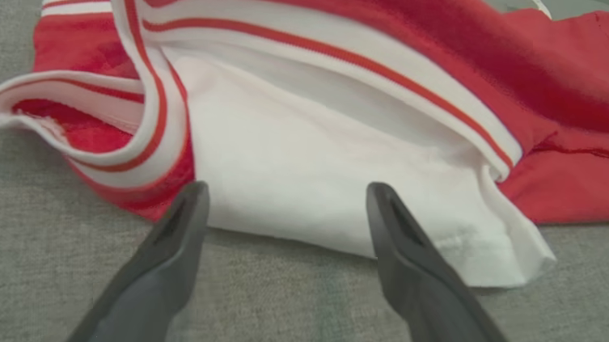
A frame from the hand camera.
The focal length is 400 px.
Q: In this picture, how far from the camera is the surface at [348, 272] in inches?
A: Looks like 5.1 inches.
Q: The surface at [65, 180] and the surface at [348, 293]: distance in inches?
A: Straight line: 3.7 inches.
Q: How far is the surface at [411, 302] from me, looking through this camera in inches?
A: Its depth is about 3.1 inches.
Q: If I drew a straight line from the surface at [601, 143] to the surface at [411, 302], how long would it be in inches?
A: It's about 7.1 inches.
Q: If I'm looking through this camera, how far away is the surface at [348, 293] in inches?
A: 5.0 inches or so.
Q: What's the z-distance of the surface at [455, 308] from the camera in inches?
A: About 2.8 inches.
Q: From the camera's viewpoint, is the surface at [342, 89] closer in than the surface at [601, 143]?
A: yep
